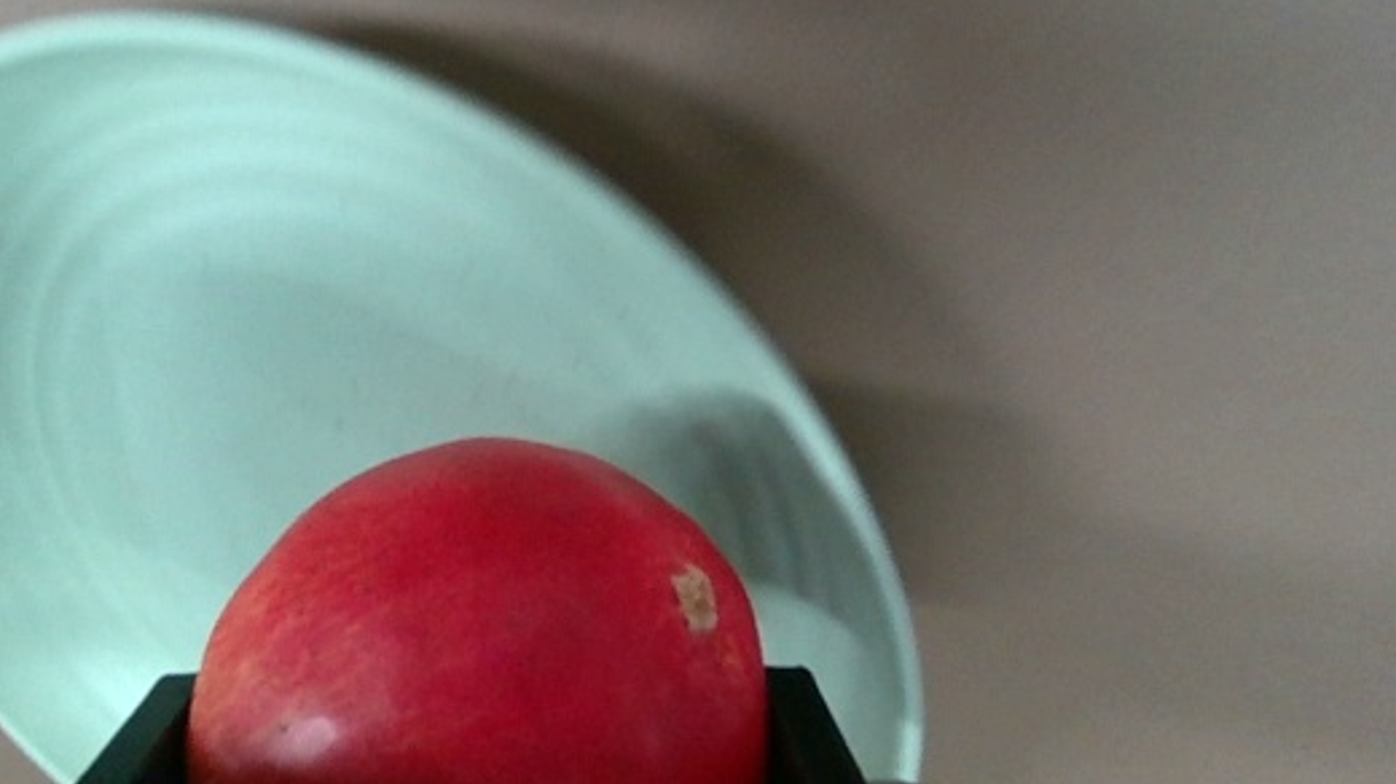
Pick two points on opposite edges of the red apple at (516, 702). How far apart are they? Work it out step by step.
Physical size ≈ 7.0 cm
Edges: (194, 702), (763, 702)
Size in the image = 763 − 194 = 569 px
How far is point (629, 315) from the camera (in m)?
0.161
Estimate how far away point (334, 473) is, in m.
0.207
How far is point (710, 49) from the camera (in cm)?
14.6
